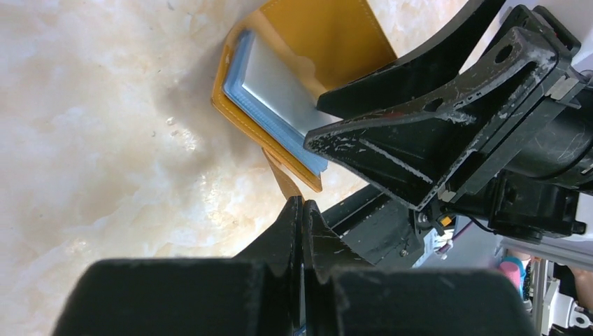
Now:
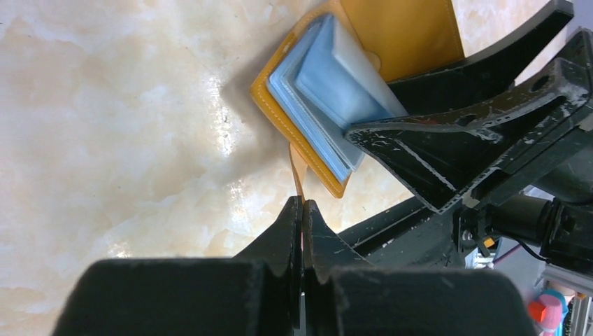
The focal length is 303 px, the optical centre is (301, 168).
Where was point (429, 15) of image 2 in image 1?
[348, 13]
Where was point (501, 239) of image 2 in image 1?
[457, 216]
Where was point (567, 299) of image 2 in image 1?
[524, 263]
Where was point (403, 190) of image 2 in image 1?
[355, 182]
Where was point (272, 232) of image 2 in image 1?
on the gripper
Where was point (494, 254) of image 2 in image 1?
[451, 231]
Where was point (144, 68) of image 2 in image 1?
[53, 91]
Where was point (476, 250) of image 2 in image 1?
[433, 230]
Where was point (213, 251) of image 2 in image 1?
hidden
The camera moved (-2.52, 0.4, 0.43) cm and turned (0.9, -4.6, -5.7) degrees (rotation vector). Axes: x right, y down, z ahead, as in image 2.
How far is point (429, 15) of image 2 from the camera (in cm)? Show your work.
In image 1: (348, 13)
Lens distortion: small
With the camera's turn undone = (348, 13) rotated by (-0.9, 4.6, 5.7) degrees = (388, 23)
Disparity in x = 388 − 429 = -41 px
Pixels from centre = 388 − 301 = 87 px
Depth = (focal length × move right − pixels from centre × move ahead) / disparity = (303 × (-2.52) − 87 × 0.43) / (-41) = (-763.56 − 37.41) / (-41) = -800.97 / (-41) = 19.5 cm
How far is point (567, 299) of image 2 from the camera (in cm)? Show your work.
In image 1: (524, 263)
Lens distortion: small
With the camera's turn undone = (524, 263) rotated by (-0.9, 4.6, 5.7) degrees = (554, 299)
Disparity in x = 554 − 567 = -13 px
Pixels from centre = 554 − 301 = 253 px
Depth = (focal length × move right − pixels from centre × move ahead) / disparity = (303 × (-2.52) − 253 × 0.43) / (-13) = (-763.56 − 108.79) / (-13) = -872.35 / (-13) = 67.1 cm
